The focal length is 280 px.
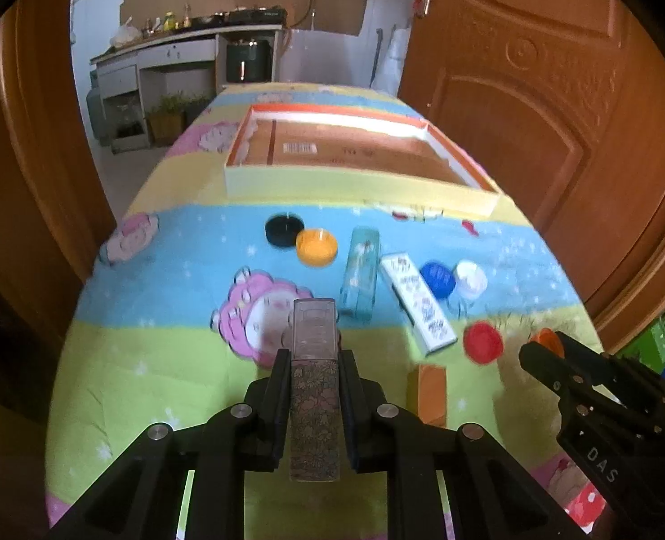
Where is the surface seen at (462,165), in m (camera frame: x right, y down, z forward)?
(0.185, -0.149, 0.343)

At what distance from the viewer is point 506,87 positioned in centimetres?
46.4

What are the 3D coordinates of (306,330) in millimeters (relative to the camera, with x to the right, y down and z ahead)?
(-11, 26, 117)

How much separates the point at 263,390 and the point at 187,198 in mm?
219

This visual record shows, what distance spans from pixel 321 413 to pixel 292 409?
1.1 centimetres

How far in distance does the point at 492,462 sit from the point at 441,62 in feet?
2.984

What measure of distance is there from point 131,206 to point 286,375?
0.818ft

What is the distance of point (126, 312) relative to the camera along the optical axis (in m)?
0.148

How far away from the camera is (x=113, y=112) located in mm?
1184

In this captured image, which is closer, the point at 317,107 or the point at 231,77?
the point at 317,107

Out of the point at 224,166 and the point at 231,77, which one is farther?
the point at 231,77

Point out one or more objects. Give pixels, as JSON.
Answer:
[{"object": "clear cap", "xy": [314, 331]}, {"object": "kitchen counter", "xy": [178, 55]}]

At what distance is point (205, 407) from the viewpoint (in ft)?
0.404

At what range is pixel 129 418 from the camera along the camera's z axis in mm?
106

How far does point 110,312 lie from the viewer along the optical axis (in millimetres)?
145

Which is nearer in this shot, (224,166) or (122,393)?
(122,393)

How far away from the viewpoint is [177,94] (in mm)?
1391

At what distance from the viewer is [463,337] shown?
0.178 metres
